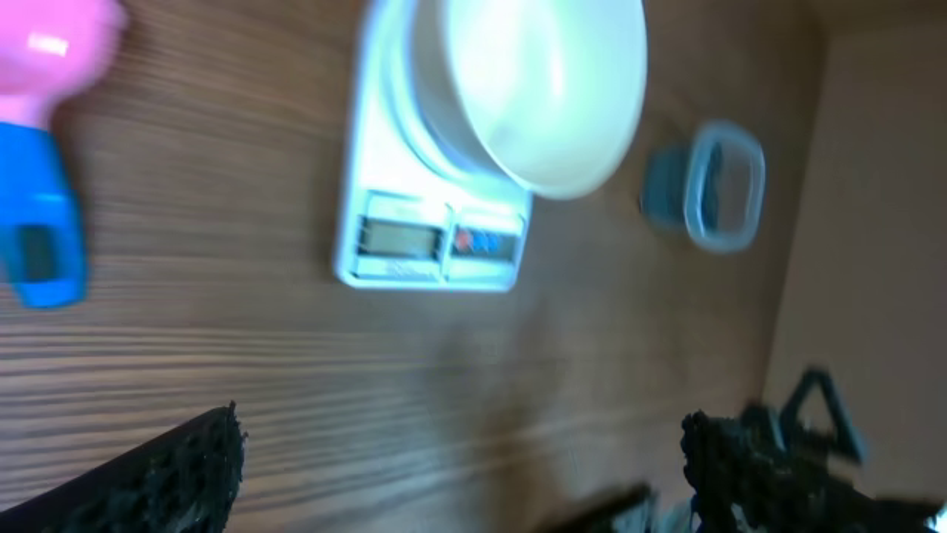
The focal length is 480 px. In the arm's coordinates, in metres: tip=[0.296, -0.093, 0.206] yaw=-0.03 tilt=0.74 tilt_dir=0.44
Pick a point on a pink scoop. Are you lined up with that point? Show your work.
Pink scoop: at (56, 31)
Going straight down, the gripper lands at: (221, 280)
Offset right in the picture ≈ -0.059 m
Offset up in the picture ≈ 0.110 m
Picture right, in the arm's axes = (cos(yaw), sin(yaw)) = (cos(-0.03), sin(-0.03)) = (1.000, -0.030)
Picture up, in the arm's axes = (-sin(yaw), cos(yaw)) = (0.030, 1.000)
Move = offset right * picture right + offset up * picture up = -0.059 * (1.000, -0.030) + 0.110 * (0.030, 1.000) = (-0.056, 0.112) m
Target = tip + move = (0.296, -0.093) + (-0.056, 0.112) = (0.240, 0.019) m
Distance to move = sqrt((-0.056)^2 + 0.112^2) = 0.125 m
Lined up (within 0.02 m)? 0.125 >= 0.02, so no
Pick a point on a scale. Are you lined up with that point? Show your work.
Scale: at (435, 215)
Going straight down, the gripper lands at: (221, 280)
Offset right in the picture ≈ 0.129 m
Offset up in the picture ≈ 0.036 m
Picture right, in the arm's axes = (cos(yaw), sin(yaw)) = (cos(-0.03), sin(-0.03)) = (1.000, -0.030)
Picture up, in the arm's axes = (-sin(yaw), cos(yaw)) = (0.030, 1.000)
Move = offset right * picture right + offset up * picture up = 0.129 * (1.000, -0.030) + 0.036 * (0.030, 1.000) = (0.130, 0.032) m
Target = tip + move = (0.296, -0.093) + (0.130, 0.032) = (0.426, -0.061) m
Distance to move = sqrt(0.130^2 + 0.032^2) = 0.134 m
Lined up (within 0.02 m)? 0.134 >= 0.02, so no
